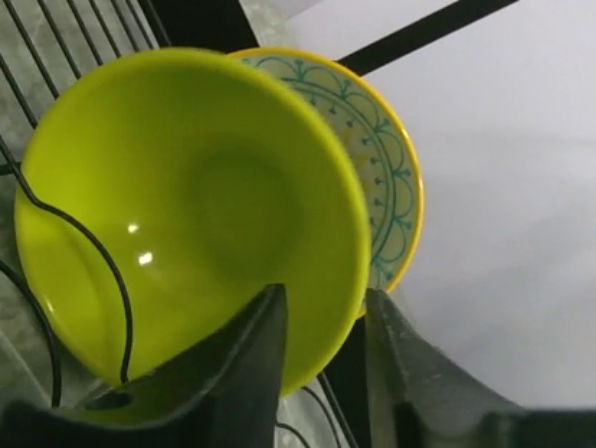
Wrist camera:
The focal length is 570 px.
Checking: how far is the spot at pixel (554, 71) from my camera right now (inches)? 24.4 inches
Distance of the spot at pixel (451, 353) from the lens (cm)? 71.9 centimetres
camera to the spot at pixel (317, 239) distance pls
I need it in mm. 190 millimetres
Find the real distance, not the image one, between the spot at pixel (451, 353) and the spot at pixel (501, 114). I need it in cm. 30.9 centimetres
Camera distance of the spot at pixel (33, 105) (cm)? 22.7 centimetres
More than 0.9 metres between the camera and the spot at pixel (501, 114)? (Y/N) N
